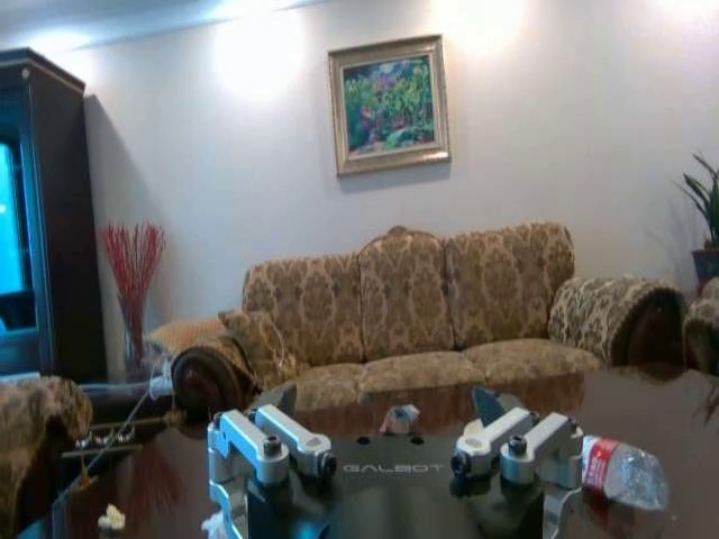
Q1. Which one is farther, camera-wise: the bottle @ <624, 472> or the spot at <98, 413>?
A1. I think the spot at <98, 413>.

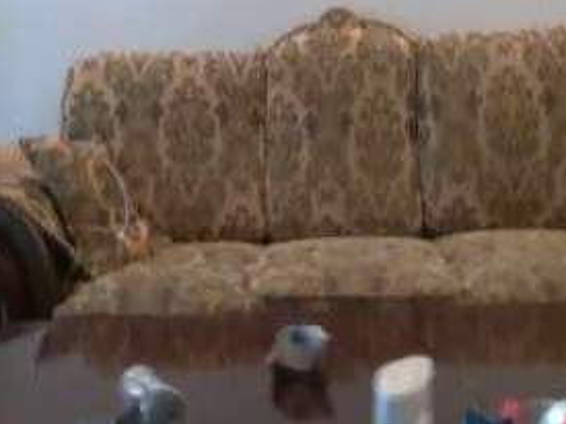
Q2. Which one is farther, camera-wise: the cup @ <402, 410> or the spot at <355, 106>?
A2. I think the spot at <355, 106>.

